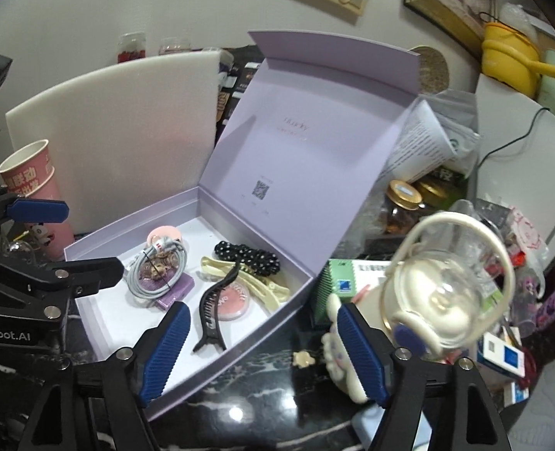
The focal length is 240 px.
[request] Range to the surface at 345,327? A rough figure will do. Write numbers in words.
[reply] Four inches.
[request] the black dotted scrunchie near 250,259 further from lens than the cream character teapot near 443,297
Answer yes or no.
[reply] Yes.
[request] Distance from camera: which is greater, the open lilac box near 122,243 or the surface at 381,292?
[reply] The open lilac box near 122,243.
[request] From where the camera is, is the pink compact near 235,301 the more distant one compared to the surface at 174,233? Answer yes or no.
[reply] No.
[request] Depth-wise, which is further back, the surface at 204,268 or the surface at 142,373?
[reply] The surface at 204,268.
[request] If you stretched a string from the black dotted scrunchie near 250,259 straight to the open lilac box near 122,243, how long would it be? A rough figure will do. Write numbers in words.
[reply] Seven inches.
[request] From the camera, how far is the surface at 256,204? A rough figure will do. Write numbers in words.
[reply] Eleven inches.
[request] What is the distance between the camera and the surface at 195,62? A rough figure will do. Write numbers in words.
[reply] Nine inches.
